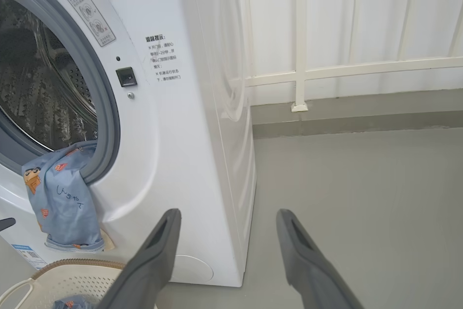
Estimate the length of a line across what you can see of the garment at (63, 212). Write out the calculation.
Actual size: about 18.1 cm
Edges: (58, 150), (66, 250)
Size in pixels = sqrt((66 - 58)^2 + (250 - 150)^2) = 100 px
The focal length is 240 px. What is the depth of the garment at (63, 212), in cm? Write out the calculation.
Depth = focal length * actual size / size in pixels = 240 * 18.1 / 100 = 43.4 cm
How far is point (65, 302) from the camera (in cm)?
49.9
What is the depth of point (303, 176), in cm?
80.0
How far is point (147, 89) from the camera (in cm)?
29.3
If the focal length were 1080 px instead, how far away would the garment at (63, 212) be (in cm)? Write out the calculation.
Depth = focal length * actual size / size in pixels = 1080 * 18.1 / 100 = 195.5 cm
